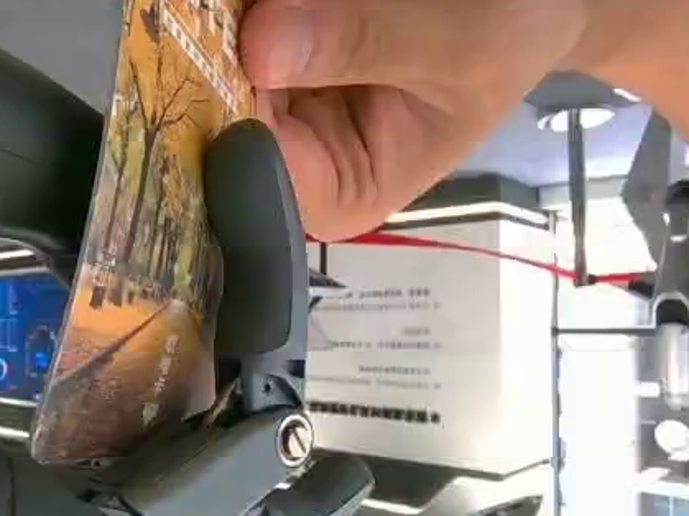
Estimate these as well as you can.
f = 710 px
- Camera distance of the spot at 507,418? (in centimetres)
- 546.9 cm.
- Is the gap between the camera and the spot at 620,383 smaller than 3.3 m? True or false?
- False
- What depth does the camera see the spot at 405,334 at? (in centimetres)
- That's 581.4 cm.
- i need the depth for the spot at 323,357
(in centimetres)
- About 615.7 cm from the camera.
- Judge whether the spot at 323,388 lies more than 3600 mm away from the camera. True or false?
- True
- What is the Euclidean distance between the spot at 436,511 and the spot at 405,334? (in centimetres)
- They're about 139.4 cm apart.
